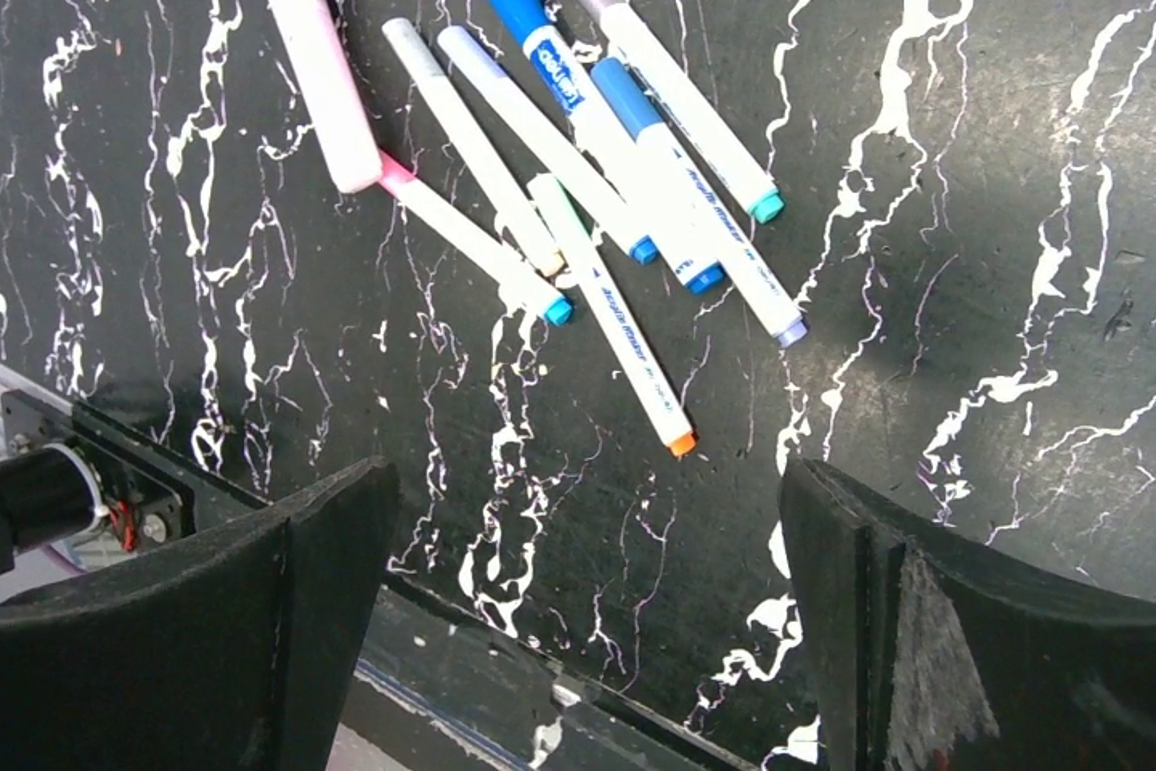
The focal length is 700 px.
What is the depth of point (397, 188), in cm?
30.1
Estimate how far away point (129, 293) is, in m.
0.418
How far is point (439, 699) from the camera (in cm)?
39.6
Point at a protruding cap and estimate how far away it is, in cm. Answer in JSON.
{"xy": [612, 79], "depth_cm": 24.8}
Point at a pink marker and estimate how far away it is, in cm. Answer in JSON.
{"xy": [532, 293], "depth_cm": 28.5}
